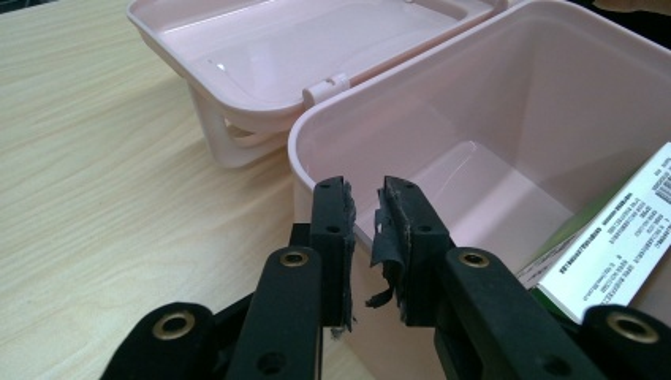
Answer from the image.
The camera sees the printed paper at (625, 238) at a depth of 15.6 cm.
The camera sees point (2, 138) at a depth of 26.8 cm.
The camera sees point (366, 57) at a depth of 20.1 cm.
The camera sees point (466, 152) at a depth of 30.2 cm.
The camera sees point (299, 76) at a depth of 19.8 cm.
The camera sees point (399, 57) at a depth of 17.6 cm.
